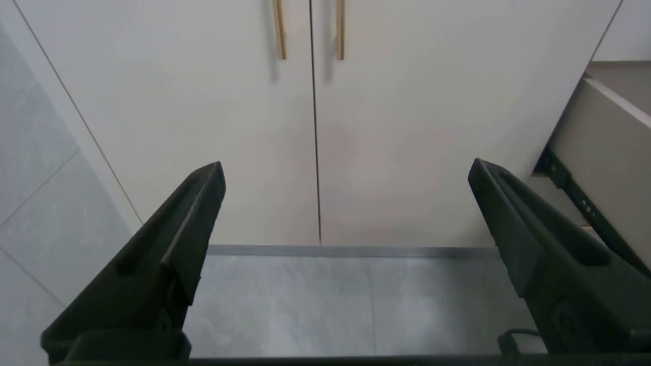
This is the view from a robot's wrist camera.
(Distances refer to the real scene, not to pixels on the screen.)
* **dist the spot at <597, 79> to the spot at <411, 139>:** 29 centimeters
* **depth to the spot at <378, 150>:** 59 centimeters
* **the spot at <411, 139> distance from viewpoint:** 57 centimeters
* **the spot at <382, 318> camera distance:** 76 centimeters
* **the spot at <597, 79>/the spot at <332, 346> closer to camera:** The spot at <597, 79>
